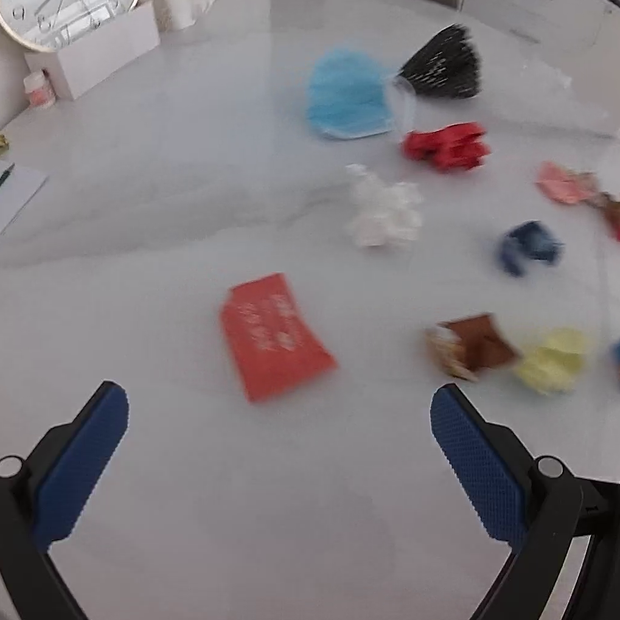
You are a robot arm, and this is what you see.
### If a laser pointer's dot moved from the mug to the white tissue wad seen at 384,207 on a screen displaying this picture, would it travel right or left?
right

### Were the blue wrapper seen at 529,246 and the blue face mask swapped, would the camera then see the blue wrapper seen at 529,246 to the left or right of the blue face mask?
left

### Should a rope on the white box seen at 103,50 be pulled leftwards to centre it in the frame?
no

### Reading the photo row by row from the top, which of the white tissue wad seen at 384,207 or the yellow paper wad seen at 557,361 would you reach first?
the white tissue wad

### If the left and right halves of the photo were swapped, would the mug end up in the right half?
yes

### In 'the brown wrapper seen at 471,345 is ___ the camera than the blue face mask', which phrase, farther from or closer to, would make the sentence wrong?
farther from

